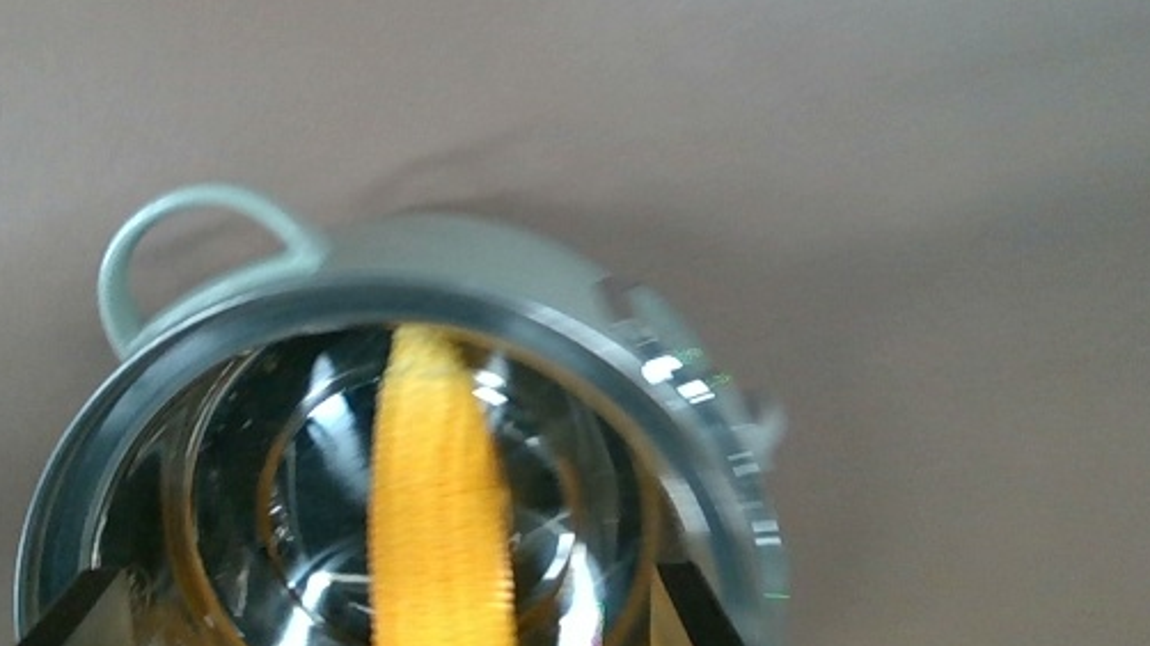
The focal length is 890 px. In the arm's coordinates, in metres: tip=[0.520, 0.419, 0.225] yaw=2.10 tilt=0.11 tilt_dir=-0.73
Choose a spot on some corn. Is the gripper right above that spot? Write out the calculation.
Corn: pixel (445, 571)
Going straight down, the gripper lands at: (463, 365)
Gap right in the picture: about -0.005 m
Gap up in the picture: about -0.066 m
Picture right, in the arm's axes = (cos(yaw), sin(yaw)) = (cos(2.10), sin(2.10)) = (-0.505, 0.863)
Picture up, in the arm's axes = (-sin(yaw), cos(yaw)) = (-0.863, -0.505)
Move = gap right * picture right + gap up * picture up = -0.005 * (-0.505, 0.863) + (-0.066) * (-0.863, -0.505) = (0.059, 0.029) m
Goal = tip + move = (0.520, 0.419) + (0.059, 0.029) = (0.579, 0.448) m
Distance to move = sqrt(0.059^2 + 0.029^2) = 0.066 m
Lined up (within 0.02 m)? 0.066 >= 0.02, so no
